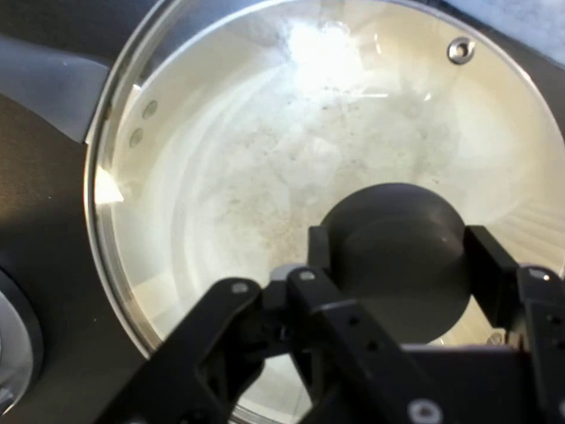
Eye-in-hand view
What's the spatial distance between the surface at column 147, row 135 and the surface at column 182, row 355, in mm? Around 130 mm.
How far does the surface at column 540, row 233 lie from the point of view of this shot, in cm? About 19.6 cm.
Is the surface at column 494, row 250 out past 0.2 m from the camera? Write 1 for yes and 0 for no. 0
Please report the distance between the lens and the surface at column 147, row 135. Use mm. Roughly 199 mm from the viewpoint.
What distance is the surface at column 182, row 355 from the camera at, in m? The surface at column 182, row 355 sits about 0.093 m away.
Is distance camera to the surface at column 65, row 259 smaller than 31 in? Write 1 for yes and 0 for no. 1
